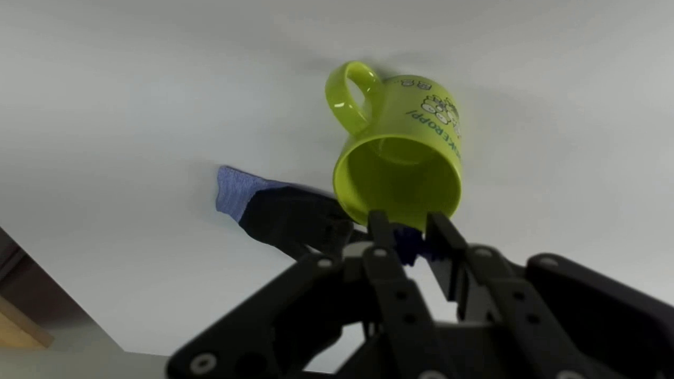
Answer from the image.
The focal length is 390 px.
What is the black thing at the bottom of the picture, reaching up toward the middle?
It is the robot's or hand-held gripper.
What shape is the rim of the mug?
Round
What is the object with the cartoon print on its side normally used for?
Holding drinks
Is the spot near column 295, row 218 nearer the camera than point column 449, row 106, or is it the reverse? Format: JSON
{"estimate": "point column 449, row 106"}
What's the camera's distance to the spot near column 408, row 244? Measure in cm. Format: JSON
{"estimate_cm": 16}
